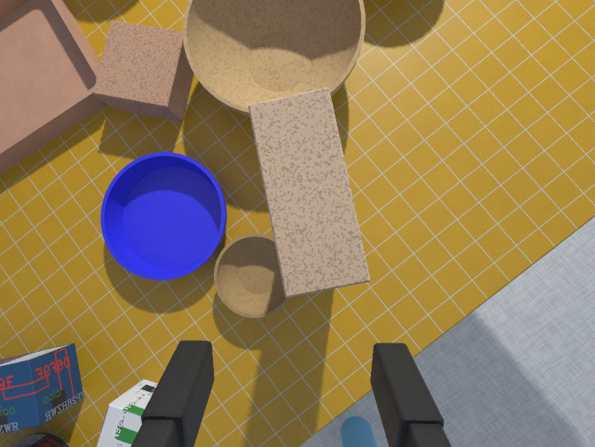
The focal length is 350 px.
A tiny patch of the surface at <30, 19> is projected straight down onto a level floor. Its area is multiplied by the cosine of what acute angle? 0 degrees.
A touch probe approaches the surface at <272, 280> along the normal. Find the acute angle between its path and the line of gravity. 1 degree.
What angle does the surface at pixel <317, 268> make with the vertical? 90 degrees.
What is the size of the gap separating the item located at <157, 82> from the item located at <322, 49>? 1.2 centimetres.
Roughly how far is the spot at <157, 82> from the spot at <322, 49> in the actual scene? 17.3 centimetres.
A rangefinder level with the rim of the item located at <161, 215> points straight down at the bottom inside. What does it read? 2.4 centimetres.
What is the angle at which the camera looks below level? 84 degrees.
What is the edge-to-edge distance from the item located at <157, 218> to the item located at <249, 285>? 0.6 centimetres.
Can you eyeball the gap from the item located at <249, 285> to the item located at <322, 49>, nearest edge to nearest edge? 10.9 centimetres.
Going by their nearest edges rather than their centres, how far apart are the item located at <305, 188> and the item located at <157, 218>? 6.4 centimetres.
